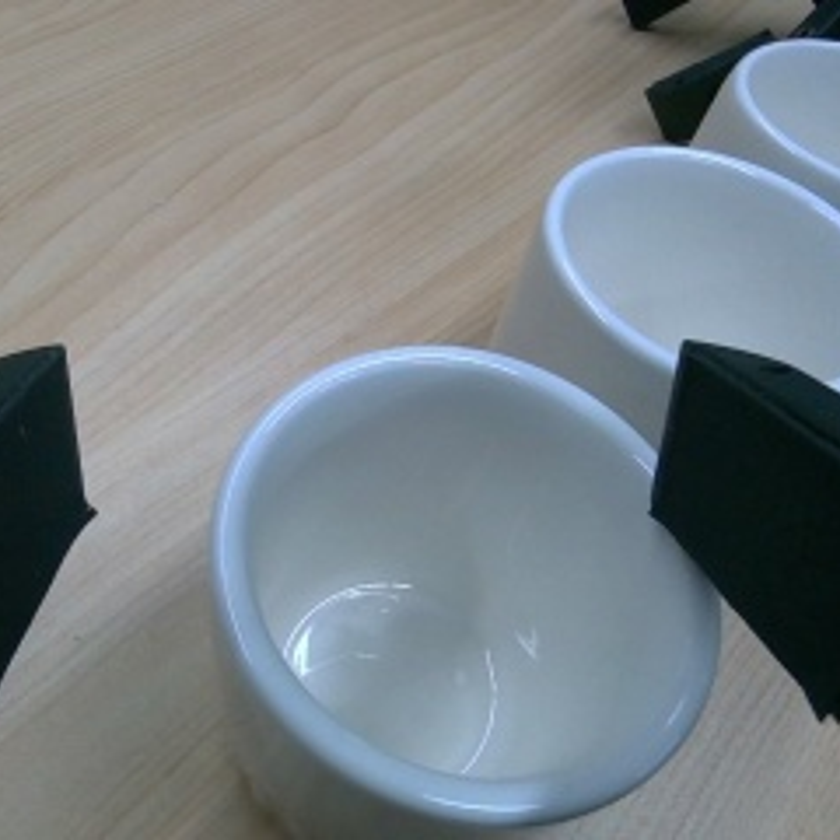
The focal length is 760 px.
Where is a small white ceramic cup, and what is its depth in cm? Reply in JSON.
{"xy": [467, 610], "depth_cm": 15.4}
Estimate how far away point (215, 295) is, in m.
0.21
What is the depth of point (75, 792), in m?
0.14
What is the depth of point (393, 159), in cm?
25.6
